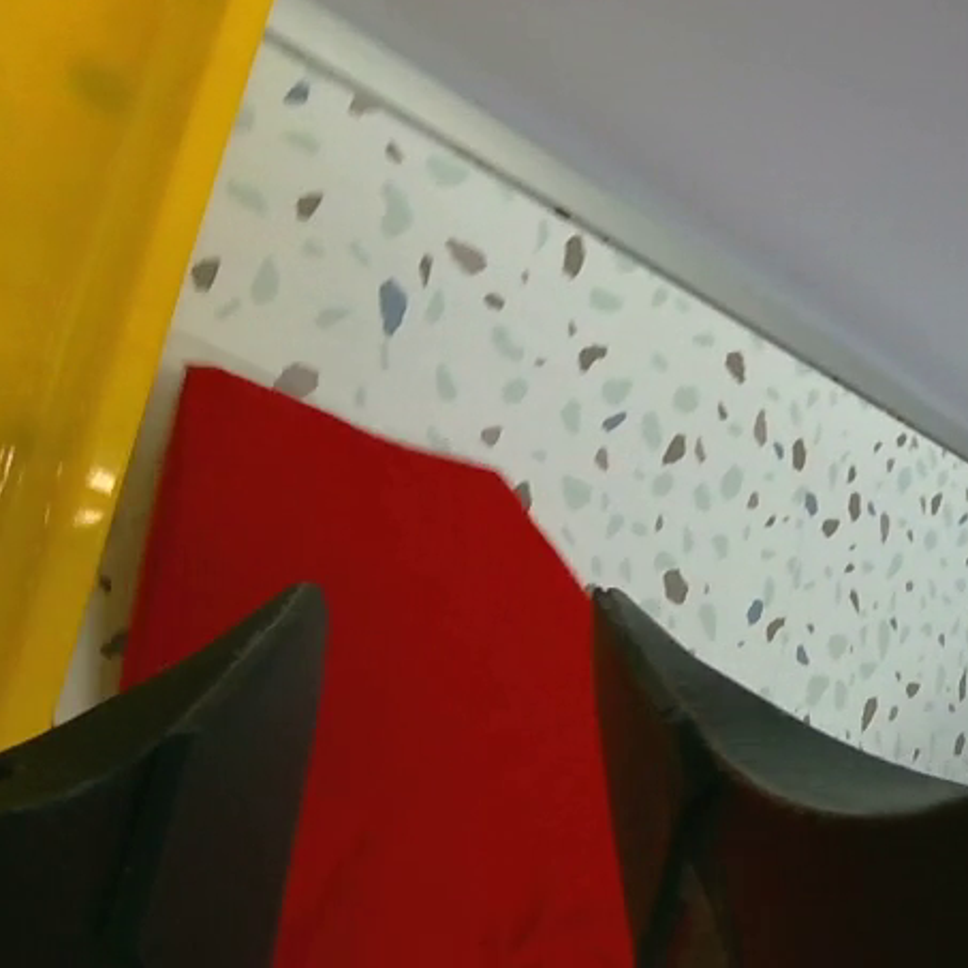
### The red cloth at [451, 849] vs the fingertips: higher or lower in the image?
lower

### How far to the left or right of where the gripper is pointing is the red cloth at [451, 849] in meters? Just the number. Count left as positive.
+0.012

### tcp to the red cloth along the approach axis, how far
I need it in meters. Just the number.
0.030

